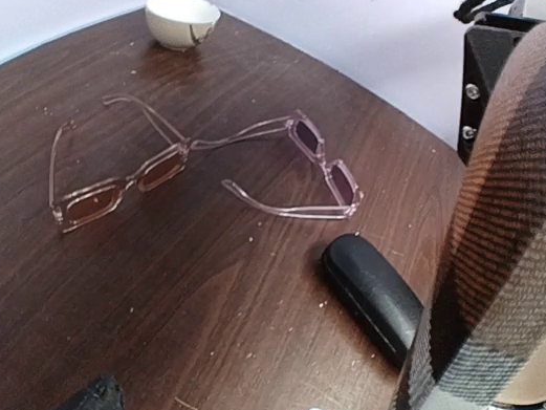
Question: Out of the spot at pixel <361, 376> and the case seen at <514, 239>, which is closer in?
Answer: case seen at <514, 239>

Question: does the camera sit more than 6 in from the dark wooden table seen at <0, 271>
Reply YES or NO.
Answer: YES

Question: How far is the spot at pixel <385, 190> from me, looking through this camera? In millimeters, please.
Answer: 456

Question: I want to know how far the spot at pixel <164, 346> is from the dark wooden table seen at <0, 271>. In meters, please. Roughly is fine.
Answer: 0.15

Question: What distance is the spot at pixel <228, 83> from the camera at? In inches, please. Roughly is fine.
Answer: 19

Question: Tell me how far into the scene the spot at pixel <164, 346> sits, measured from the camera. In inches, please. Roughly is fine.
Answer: 10

